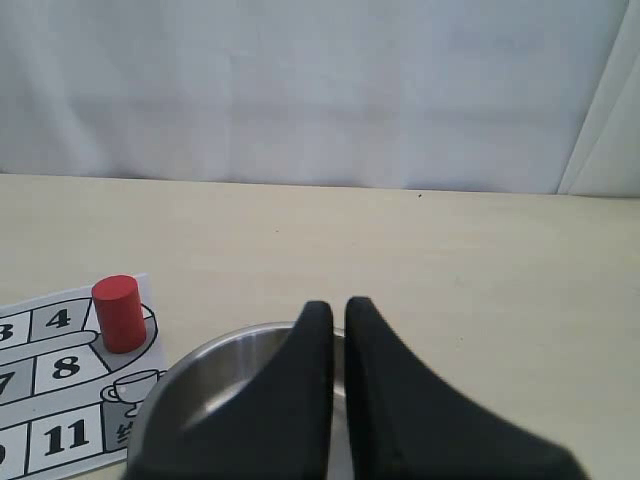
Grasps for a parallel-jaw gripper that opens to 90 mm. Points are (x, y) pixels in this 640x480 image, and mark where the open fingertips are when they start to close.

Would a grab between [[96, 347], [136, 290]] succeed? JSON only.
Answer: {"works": true}

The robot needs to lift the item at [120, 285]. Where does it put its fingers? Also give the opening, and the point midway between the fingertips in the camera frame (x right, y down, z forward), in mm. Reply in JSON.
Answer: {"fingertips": [[83, 326], [155, 308]], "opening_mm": 56, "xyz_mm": [-165, 80, 411]}

